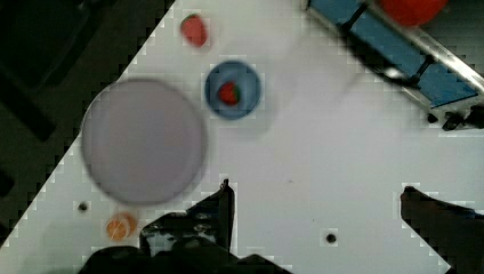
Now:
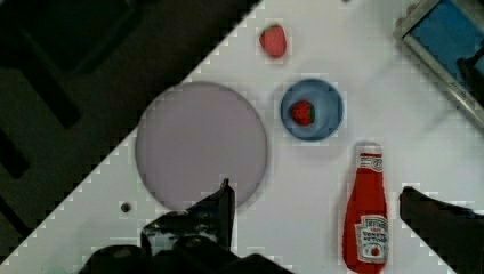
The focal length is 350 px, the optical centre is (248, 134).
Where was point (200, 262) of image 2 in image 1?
on the gripper
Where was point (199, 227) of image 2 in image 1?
on the gripper
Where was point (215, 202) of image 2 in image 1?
on the gripper
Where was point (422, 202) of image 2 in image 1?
on the gripper
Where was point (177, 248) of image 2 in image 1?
on the gripper
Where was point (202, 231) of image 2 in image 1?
on the gripper
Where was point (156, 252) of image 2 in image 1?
on the gripper
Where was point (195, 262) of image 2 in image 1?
on the gripper
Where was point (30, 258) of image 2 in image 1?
out of view
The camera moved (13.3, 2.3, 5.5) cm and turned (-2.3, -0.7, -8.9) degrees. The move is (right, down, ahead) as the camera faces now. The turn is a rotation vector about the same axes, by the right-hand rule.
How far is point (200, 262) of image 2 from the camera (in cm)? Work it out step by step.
Same point in image 1: it moves with the camera, so can't triangulate
Depth: about 9.3 cm
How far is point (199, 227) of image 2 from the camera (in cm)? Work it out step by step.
Same point in image 1: it moves with the camera, so can't triangulate
Depth: about 11.4 cm
